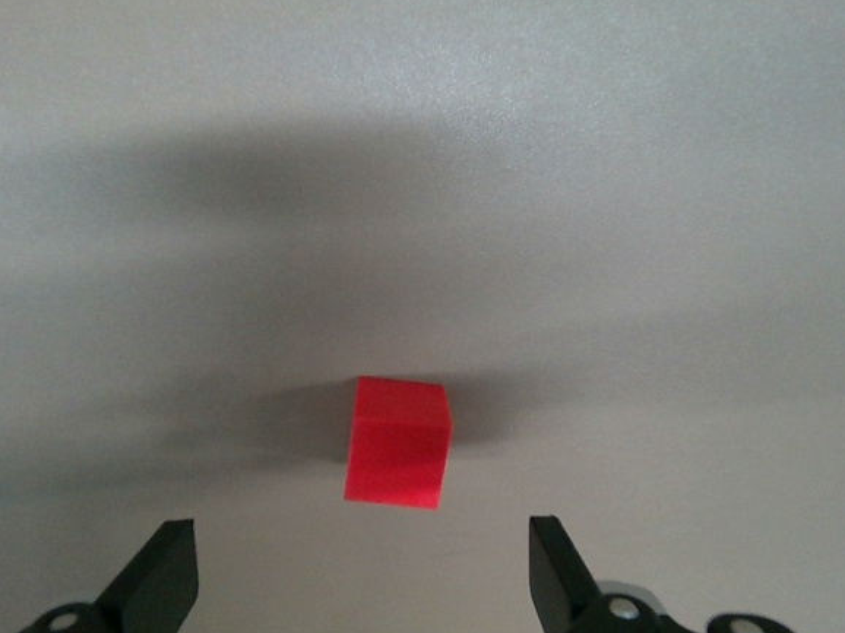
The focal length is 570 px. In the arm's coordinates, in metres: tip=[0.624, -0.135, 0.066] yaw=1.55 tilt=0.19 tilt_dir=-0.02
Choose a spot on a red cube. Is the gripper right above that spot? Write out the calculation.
Red cube: at (402, 423)
Spot straight below the gripper: (369, 458)
Offset right in the image ≈ 0.012 m
Offset up in the image ≈ 0.013 m
Image right, in the arm's axes = (cos(yaw), sin(yaw)) = (cos(1.55), sin(1.55)) = (0.021, 1.000)
Image up, in the arm's axes = (-sin(yaw), cos(yaw)) = (-1.000, 0.021)
Move = offset right × image right + offset up × image up = 0.012 × (0.021, 1.000) + 0.013 × (-1.000, 0.021) = (-0.013, 0.012) m
Target = tip + move = (0.624, -0.135) + (-0.013, 0.012) = (0.611, -0.123) m
Length of the move = √((-0.013)² + 0.012²) = 0.018 m
Lined up (within 0.02 m)? 0.018 < 0.02, so yes
